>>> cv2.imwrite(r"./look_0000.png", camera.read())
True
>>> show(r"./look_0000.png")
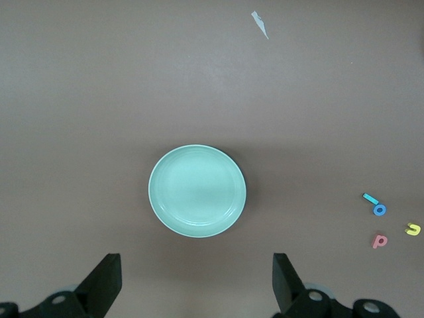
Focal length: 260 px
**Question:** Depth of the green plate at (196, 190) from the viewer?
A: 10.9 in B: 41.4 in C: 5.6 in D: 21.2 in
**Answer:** D

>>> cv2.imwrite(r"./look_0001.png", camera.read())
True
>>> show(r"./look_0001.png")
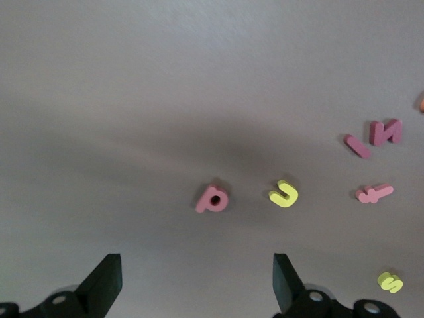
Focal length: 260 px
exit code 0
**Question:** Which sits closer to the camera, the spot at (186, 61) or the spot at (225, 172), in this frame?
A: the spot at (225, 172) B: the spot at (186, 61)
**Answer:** B

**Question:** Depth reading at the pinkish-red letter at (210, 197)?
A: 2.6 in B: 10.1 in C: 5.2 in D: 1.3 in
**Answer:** B

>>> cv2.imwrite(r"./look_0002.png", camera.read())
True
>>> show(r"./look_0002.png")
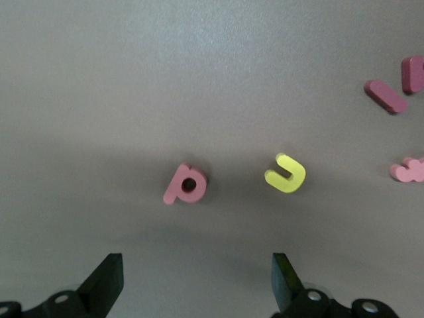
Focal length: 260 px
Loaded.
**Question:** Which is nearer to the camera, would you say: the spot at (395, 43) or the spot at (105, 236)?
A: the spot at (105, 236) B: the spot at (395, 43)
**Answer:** B

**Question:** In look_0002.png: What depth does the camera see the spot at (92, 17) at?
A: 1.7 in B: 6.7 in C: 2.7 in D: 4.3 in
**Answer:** B

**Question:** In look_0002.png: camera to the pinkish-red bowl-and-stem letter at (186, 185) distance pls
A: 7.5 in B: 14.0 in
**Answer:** A

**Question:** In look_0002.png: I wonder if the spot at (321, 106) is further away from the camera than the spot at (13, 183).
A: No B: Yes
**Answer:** A

